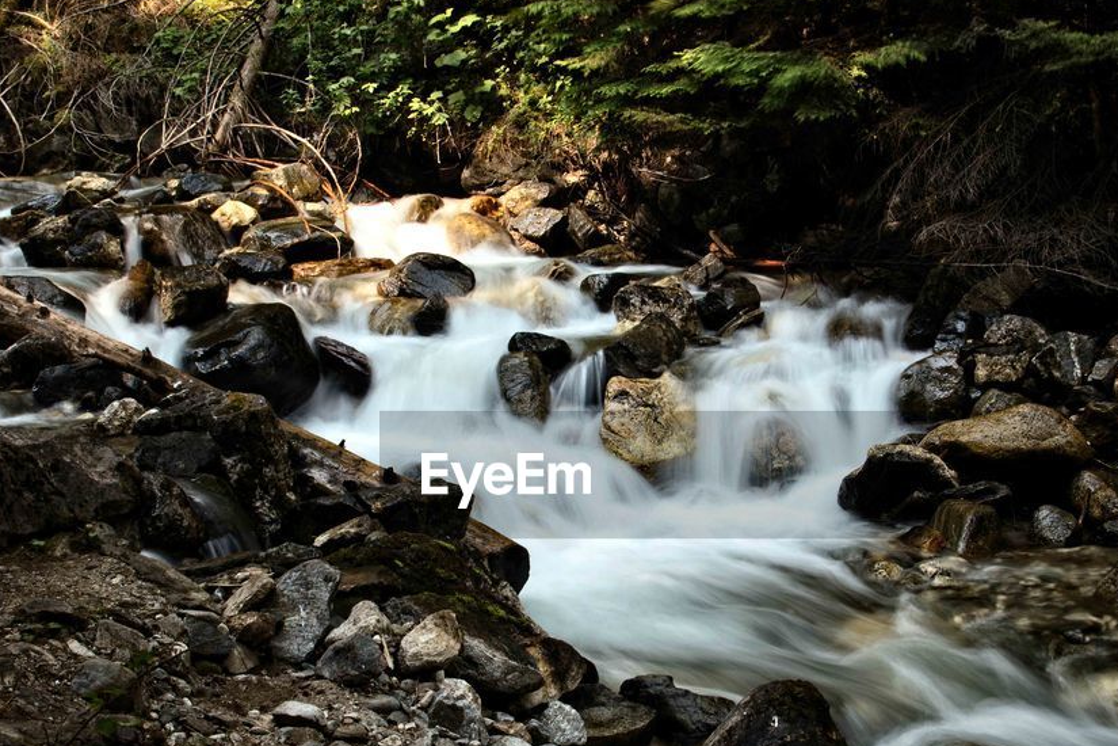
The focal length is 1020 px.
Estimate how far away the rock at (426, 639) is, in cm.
390.0
